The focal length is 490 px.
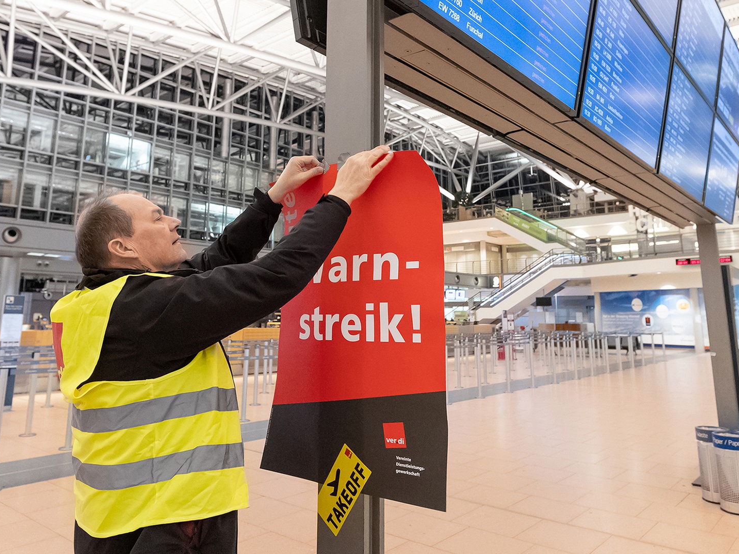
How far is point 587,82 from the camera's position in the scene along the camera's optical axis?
93.4 inches

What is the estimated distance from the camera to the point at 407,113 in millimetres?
23396

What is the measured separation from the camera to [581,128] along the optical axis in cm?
241

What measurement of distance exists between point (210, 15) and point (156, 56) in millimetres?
6628

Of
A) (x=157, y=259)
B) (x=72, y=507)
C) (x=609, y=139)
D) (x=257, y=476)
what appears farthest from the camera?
(x=257, y=476)

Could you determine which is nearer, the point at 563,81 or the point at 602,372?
the point at 563,81

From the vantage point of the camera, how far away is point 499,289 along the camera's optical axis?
74.8 feet

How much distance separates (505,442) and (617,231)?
80.0ft

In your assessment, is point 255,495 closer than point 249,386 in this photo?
Yes

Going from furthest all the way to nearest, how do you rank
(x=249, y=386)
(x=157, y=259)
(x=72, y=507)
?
1. (x=249, y=386)
2. (x=72, y=507)
3. (x=157, y=259)

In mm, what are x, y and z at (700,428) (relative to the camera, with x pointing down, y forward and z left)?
(1261, 3903, -2766)

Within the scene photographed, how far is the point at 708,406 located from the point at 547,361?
742 cm

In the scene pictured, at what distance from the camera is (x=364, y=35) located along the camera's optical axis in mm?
1274

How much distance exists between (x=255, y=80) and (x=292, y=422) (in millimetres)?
22627

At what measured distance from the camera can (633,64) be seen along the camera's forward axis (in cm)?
282

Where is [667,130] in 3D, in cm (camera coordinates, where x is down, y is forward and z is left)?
(-103, 330, -209)

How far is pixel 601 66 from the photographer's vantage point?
2.49m

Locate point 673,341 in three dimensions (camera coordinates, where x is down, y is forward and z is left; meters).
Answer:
(2.75, 19.91, -12.90)

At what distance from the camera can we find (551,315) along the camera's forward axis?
2433cm

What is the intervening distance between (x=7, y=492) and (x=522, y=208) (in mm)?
32075

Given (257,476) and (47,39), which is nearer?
(257,476)

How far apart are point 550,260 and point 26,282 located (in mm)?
19942

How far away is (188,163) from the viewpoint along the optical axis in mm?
21598
